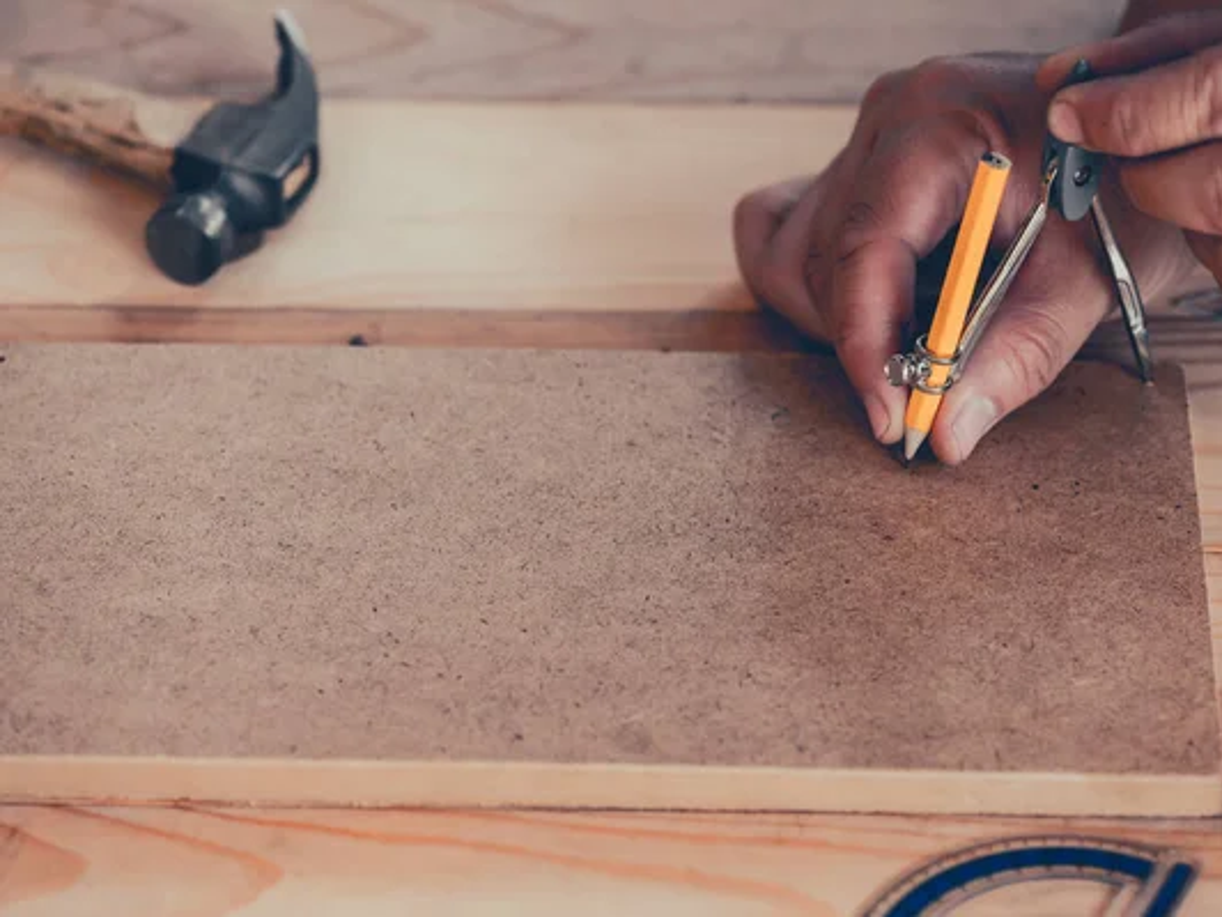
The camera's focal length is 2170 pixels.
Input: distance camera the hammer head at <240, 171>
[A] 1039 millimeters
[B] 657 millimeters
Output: B
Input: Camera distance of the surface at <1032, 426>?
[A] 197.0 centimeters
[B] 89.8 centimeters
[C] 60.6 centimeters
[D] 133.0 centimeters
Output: C
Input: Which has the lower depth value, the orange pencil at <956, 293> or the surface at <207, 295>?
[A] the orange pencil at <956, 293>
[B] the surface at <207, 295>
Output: A
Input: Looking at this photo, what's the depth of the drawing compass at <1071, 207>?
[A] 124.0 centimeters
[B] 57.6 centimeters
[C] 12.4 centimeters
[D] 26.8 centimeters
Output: B
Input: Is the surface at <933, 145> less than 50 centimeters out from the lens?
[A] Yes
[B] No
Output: B
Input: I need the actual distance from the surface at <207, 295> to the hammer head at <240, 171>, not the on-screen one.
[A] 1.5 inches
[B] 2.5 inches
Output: A
